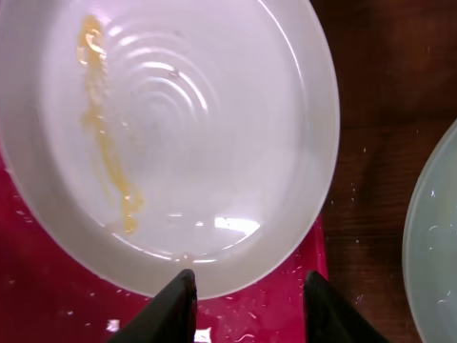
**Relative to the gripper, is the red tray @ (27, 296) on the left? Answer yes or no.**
yes

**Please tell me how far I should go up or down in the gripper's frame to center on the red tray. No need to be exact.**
I'd say 100 mm down.

